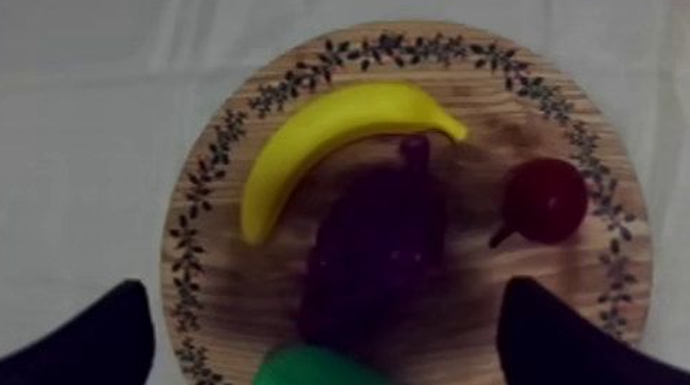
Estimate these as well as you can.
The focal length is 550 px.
Operator: what is distance of the grapes at (373,244) to the camera
(A) 0.075 m (B) 0.147 m (C) 0.556 m (D) 0.286 m
Robot: (D) 0.286 m
Operator: What's the distance from my viewpoint to the spot at (36,57)?
(A) 0.421 m (B) 0.146 m (C) 0.086 m (D) 0.248 m
Robot: (A) 0.421 m
Operator: Need depth of the spot at (310,351) from the camera.
(A) 0.429 m (B) 0.290 m
Robot: (B) 0.290 m
Operator: In terms of distance to the camera, which is greater: the spot at (628,218) or the spot at (383,142)?
(A) the spot at (628,218) (B) the spot at (383,142)
Robot: (B) the spot at (383,142)
Operator: What's the distance to the spot at (234,47) from the camera position?
(A) 0.379 m (B) 0.238 m
Robot: (A) 0.379 m
Operator: Tell me the distance from the camera to the spot at (359,348).
(A) 0.323 m (B) 0.162 m
Robot: (A) 0.323 m
Operator: Tell me how far into the scene the spot at (339,347) sits, measured from the camera.
(A) 0.065 m (B) 0.030 m (C) 0.143 m (D) 0.312 m
Robot: (D) 0.312 m
